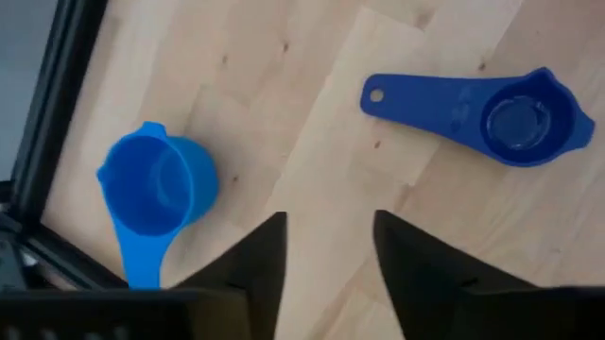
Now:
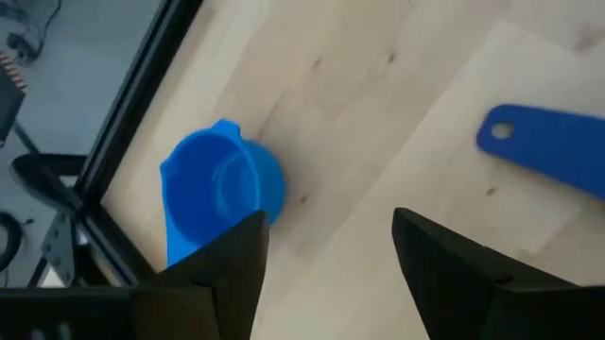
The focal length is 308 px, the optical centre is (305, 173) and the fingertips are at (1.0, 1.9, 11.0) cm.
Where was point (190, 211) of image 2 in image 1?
[135, 209]
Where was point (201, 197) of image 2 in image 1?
[143, 196]
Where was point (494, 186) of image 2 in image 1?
[379, 140]
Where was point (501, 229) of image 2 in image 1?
[390, 172]
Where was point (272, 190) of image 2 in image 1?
[206, 178]
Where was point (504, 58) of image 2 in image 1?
[370, 37]
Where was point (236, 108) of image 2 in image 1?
[160, 108]
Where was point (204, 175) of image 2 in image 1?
[142, 175]
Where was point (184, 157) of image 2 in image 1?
[118, 162]
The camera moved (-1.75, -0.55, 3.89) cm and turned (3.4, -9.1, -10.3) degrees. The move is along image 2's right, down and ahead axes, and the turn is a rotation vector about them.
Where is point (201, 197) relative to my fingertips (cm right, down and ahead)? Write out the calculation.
Same point in image 1: (143, 196)
Lens distortion: small
Corrected for the turn = (143, 196) rotated by (-3.4, 9.1, 10.3) degrees = (198, 189)
Disparity in y = 189 - 197 = -8 px, too small to triangulate
Depth ≈ 23.2 cm
Right of the camera = (x - centre x) · depth / focal length = (201 - 305) · 23.2 / 308 = -7.8 cm
Down from the camera = (y - centre y) · depth / focal length = (197 - 173) · 23.2 / 308 = 1.8 cm
Offset = (right, down, depth) - fingertips = (-7.8, 1.8, 23.2) - (1.0, 1.9, 11.0) = (-8.8, -0.1, 12.2) cm
Would the fingertips close on that exact spot? no
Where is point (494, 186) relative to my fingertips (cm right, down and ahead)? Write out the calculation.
Same point in image 1: (379, 140)
Lens distortion: small
Corrected for the turn = (379, 140) rotated by (-3.4, 9.1, 10.3) degrees = (436, 176)
Disparity in x = 436 - 494 = -58 px
Pixels from centre = 436 - 305 = 131 px
Depth = (focal length · move right - pixels from centre · move ahead) / disparity = (308 · (-1.75) - 131 · 3.89) / (-58) = (-539 - 509.59) / (-58) = -1048.59 / (-58) = 18.1 cm
Right of the camera ≈ 11.3 cm
Down from the camera ≈ 0.8 cm
Offset = (right, down, depth) - fingertips = (11.3, 0.8, 18.1) - (1.0, 1.9, 11.0) = (10.3, -1.1, 7.1) cm
Would the fingertips close on that exact spot? no
